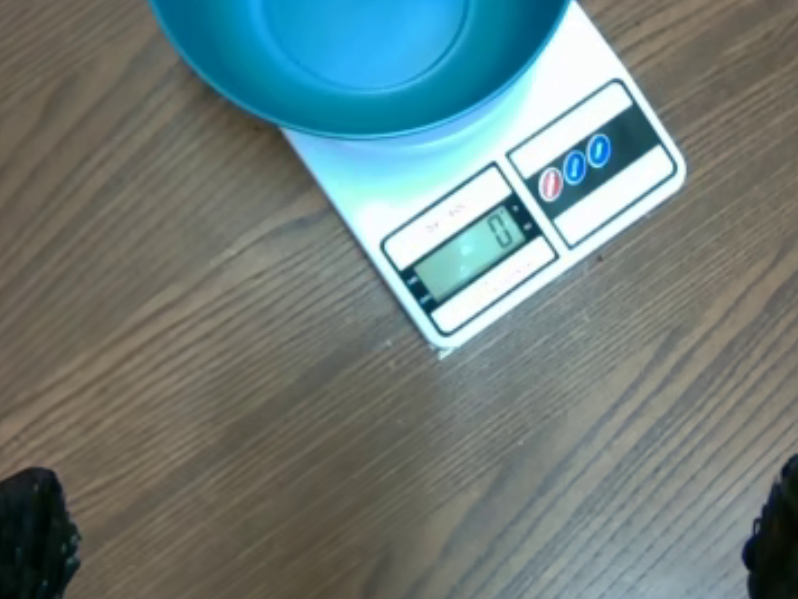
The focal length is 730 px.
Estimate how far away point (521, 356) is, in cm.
35.8
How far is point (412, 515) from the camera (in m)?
0.349
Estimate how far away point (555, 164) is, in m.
0.346
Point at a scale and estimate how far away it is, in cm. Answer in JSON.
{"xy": [481, 204], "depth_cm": 34.2}
